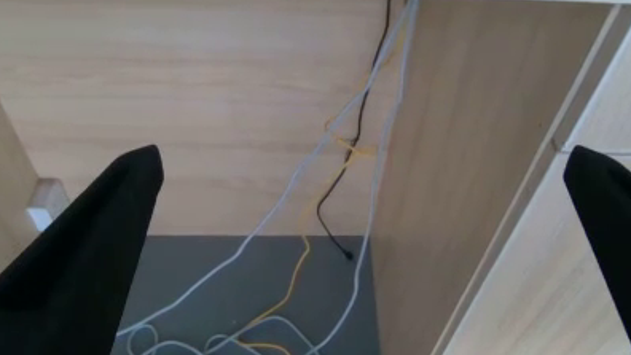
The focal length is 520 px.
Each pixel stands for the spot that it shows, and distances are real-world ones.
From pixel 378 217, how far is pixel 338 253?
6.80 inches

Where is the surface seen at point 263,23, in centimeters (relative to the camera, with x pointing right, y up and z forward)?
(-8.4, 25.8, 90.5)

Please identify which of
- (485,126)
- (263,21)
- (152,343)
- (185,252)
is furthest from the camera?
(185,252)

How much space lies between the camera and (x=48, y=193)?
3.812 feet

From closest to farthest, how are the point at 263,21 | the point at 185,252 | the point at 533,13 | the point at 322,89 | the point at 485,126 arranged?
the point at 533,13 < the point at 485,126 < the point at 263,21 < the point at 322,89 < the point at 185,252

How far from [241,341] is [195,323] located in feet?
0.367

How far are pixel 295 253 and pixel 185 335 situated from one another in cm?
31.0

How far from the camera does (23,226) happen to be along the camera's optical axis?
111.8 cm

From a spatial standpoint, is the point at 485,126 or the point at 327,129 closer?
the point at 485,126

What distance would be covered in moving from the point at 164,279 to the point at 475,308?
0.849 m

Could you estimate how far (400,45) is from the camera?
917mm

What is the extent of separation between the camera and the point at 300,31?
2.999 feet

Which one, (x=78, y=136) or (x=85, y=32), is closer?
(x=85, y=32)

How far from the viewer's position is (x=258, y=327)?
3.917ft

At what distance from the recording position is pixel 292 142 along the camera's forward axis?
110.7 cm

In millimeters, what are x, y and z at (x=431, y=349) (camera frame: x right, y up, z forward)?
(167, -247, 768)

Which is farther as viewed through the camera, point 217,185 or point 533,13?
point 217,185

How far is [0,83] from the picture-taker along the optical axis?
3.285 ft

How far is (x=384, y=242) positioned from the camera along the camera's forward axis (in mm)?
1127

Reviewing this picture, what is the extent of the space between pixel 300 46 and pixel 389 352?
0.619 meters

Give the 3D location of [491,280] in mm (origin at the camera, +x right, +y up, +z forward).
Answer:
(187, -109, 562)

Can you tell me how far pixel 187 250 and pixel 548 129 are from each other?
40.89 inches

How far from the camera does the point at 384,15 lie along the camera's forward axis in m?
0.889
